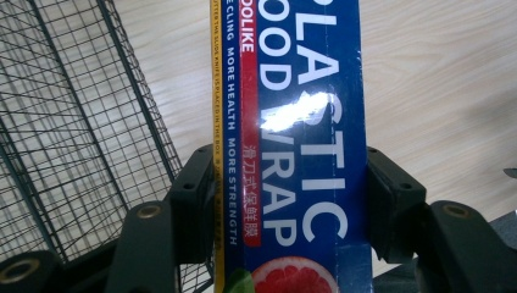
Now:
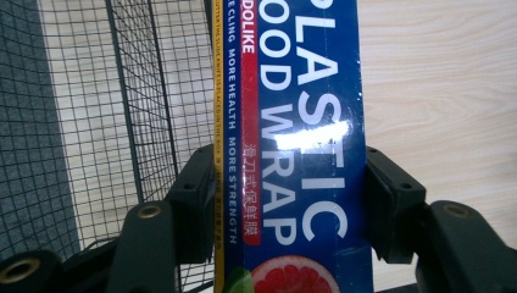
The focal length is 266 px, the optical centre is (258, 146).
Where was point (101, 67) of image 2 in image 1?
out of view
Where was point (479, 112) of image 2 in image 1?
[416, 72]
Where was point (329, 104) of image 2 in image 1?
moved
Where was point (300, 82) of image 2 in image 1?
moved
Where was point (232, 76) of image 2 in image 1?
moved
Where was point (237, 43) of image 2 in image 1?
moved
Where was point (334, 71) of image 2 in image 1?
moved
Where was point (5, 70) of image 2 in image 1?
out of view
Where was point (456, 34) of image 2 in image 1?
out of view
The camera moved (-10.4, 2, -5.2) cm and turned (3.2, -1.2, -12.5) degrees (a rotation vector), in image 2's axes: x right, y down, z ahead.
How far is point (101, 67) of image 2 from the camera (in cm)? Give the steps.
Same point in image 1: out of view, so can't triangulate
Depth by eye ~ 31.8 cm
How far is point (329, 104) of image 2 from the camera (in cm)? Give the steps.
Same point in image 1: it moved, so can't triangulate
Depth by eye ~ 8.4 cm
